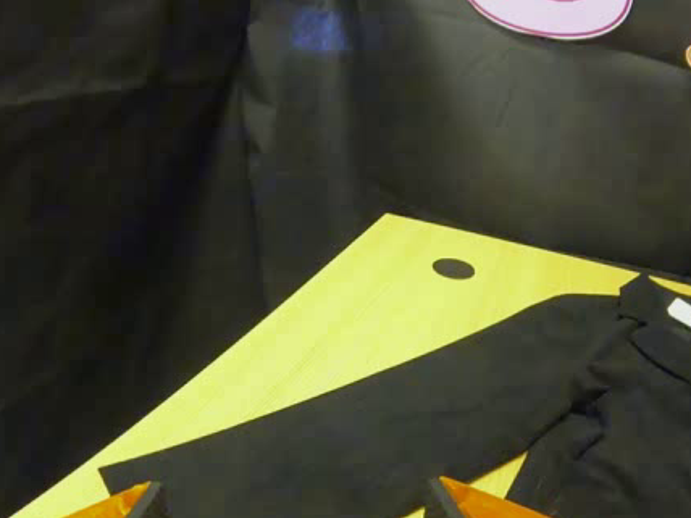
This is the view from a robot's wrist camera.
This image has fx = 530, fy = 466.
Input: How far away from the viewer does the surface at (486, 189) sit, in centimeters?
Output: About 78 centimeters.
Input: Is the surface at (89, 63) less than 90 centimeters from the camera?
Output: Yes.
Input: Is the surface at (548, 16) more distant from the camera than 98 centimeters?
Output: No.
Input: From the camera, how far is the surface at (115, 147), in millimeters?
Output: About 570 millimeters.
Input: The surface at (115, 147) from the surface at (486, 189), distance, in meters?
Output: About 0.55 meters.
